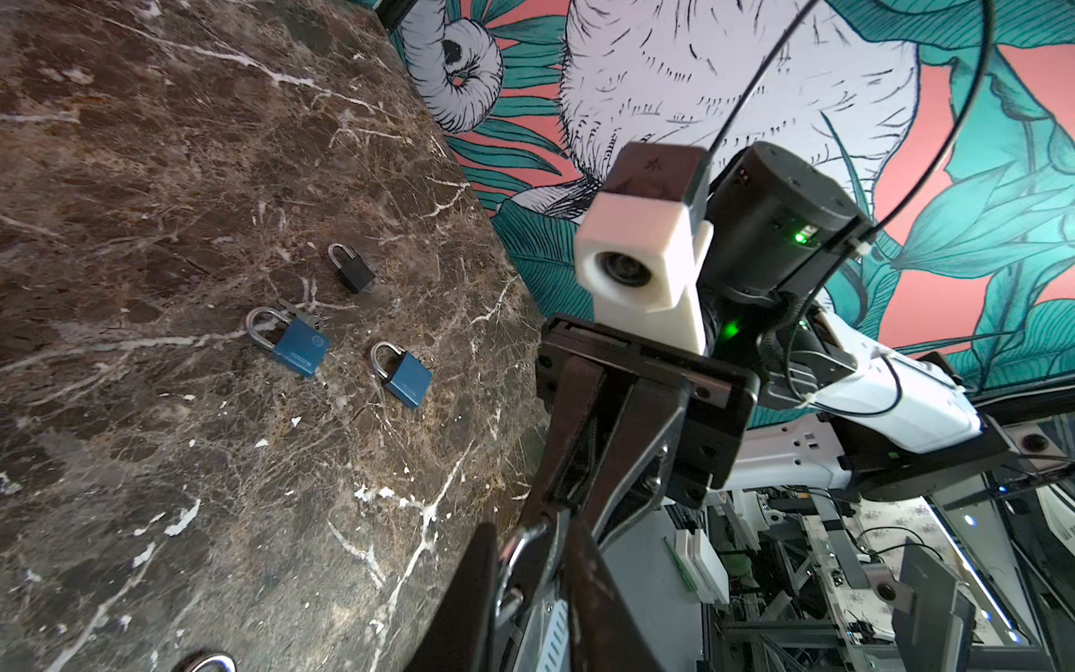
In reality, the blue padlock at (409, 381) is 4 centimetres wide.
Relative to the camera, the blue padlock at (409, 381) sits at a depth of 39 centimetres.
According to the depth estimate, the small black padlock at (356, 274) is 39 centimetres from the camera.
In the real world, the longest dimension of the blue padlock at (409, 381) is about 7 centimetres.
